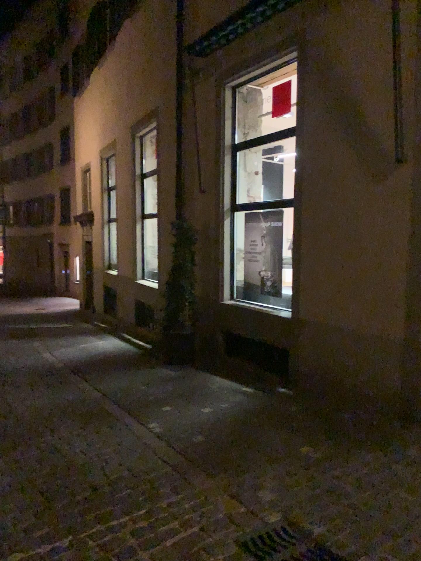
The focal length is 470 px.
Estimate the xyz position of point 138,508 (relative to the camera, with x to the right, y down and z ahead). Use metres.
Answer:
(-0.46, 1.50, 3.00)

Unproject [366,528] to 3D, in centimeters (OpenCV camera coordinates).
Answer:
(90, 147, 269)

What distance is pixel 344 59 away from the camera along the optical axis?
15.2 ft

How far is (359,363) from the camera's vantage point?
4.56m

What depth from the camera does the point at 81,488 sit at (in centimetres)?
324

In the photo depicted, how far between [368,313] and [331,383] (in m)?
0.90

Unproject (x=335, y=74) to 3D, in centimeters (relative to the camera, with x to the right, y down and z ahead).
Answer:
(128, -203, 473)

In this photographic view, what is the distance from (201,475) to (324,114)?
367 cm

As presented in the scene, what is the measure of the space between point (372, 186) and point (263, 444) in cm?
254

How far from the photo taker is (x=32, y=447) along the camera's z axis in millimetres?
3906

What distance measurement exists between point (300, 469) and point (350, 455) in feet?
1.49

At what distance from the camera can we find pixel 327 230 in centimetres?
487

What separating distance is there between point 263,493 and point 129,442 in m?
1.39

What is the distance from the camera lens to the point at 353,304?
4.64m

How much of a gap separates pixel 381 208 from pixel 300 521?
9.13ft

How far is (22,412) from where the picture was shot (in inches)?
183

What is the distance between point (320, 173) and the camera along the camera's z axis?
16.1ft

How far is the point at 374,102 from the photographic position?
14.2ft
